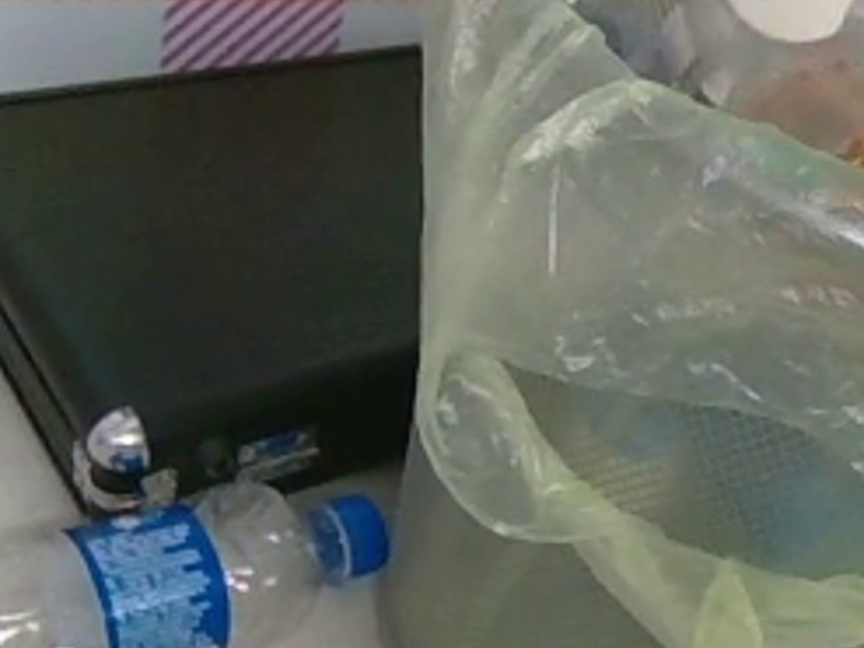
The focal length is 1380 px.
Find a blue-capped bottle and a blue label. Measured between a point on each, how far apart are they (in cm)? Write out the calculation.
Blue-capped bottle: at (96, 611), depth ≈ 42.5 cm
Blue label: at (155, 565), depth ≈ 43.5 cm
Gap across the image ≈ 2.0 cm
Depth gap = 43.5 − 42.5 = 1.0 cm
Distance = √(gap across the image² + depth gap²) = √(2.0² + 1.0²) = 2.2 cm
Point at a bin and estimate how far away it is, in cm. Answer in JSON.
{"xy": [785, 450], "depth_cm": 28.7}
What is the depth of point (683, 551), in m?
0.320
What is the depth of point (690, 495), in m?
0.303
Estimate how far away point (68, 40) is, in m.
0.618
